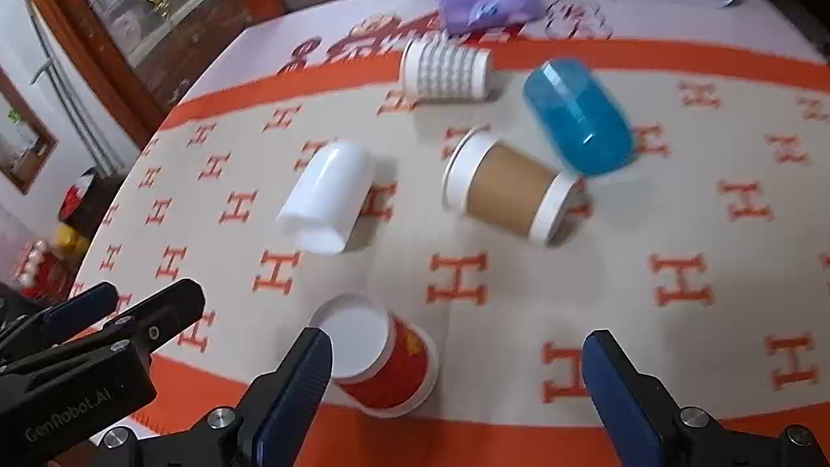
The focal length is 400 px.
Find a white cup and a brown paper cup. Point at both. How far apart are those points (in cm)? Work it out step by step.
White cup: pixel (320, 209), depth ≈ 31.7 cm
Brown paper cup: pixel (491, 183), depth ≈ 28.7 cm
Difference in the image plane ≈ 13.8 cm
Depth difference = 31.7 - 28.7 = 3.0 cm
Total distance = √(difference in the image plane² + depth difference²) = √(13.8² + 3.0²) = 14.1 cm
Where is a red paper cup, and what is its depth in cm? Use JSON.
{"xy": [386, 363], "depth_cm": 21.8}
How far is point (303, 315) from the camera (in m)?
0.326
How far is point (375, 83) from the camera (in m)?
0.501
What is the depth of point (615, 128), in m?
0.314
